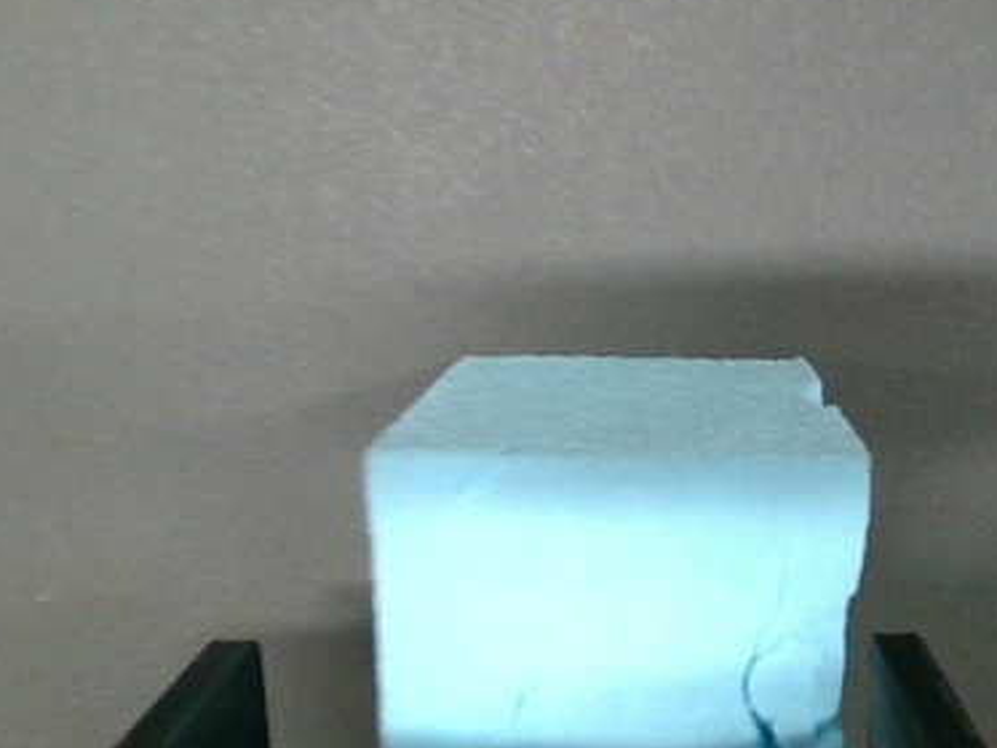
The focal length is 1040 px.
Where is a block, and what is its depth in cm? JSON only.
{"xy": [618, 543], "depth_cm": 11.4}
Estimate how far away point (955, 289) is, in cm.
16.5
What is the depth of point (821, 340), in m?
0.167
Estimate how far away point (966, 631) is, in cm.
17.2
